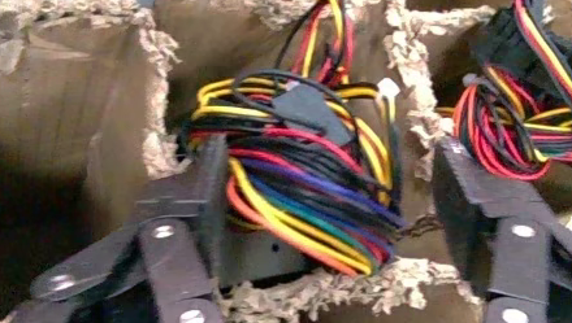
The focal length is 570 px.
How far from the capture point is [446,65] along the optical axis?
0.803ft

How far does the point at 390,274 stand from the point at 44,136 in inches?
5.54

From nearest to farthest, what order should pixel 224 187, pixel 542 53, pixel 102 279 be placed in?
pixel 102 279 → pixel 224 187 → pixel 542 53

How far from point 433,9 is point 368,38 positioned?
0.384 feet

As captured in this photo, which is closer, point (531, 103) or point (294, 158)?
point (294, 158)

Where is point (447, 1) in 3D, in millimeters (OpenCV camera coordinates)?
(89, -88, 308)

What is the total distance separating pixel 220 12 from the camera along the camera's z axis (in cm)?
18.7

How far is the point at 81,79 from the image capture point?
19.1 centimetres

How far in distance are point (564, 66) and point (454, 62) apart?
5.4 cm

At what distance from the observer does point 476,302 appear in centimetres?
19.0

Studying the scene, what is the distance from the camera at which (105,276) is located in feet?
0.345

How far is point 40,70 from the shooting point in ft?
0.592

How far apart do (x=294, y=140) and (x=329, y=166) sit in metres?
0.012

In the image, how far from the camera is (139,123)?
0.181 meters

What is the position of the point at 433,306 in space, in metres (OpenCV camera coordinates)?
(0.054, 0.053, 0.206)

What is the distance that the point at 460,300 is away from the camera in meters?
0.195

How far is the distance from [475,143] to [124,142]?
0.133 m

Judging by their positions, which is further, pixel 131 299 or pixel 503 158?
pixel 503 158

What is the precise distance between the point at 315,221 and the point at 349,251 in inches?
0.55

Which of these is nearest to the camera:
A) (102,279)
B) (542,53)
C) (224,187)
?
(102,279)

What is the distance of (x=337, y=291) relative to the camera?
0.167 meters

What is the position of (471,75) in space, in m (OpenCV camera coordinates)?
(0.078, -0.036, 0.235)
